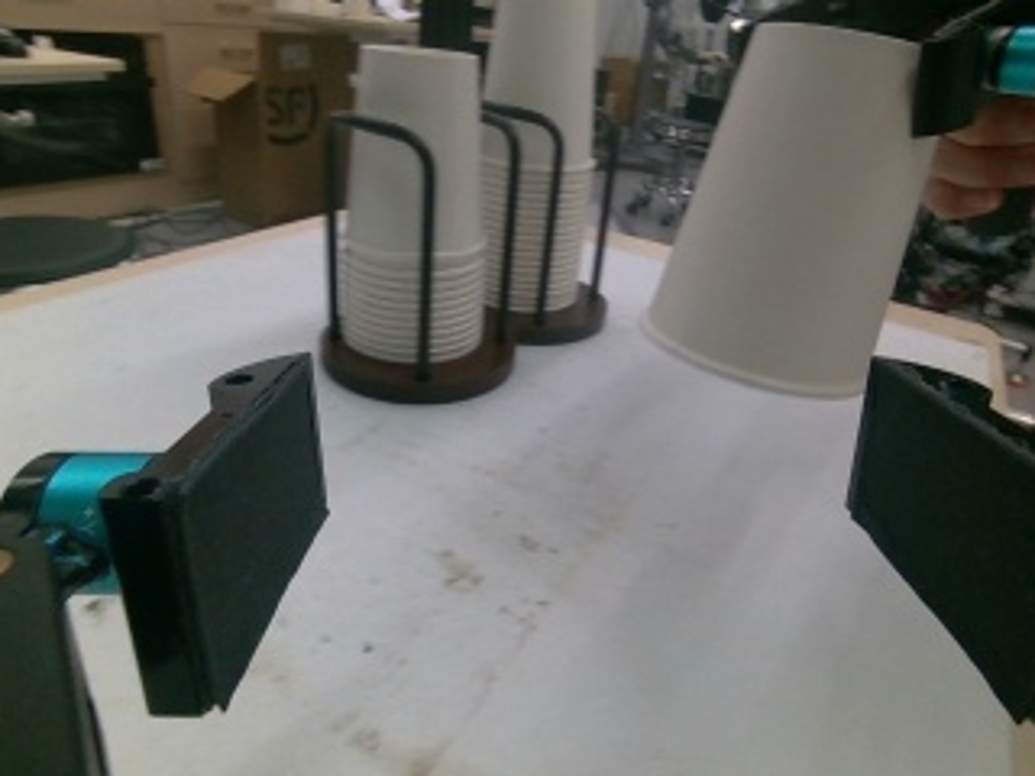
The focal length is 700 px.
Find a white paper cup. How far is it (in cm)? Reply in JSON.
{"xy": [777, 279], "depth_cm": 18.8}
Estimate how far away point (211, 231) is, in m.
2.549
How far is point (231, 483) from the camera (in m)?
0.077
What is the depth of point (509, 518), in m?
0.281
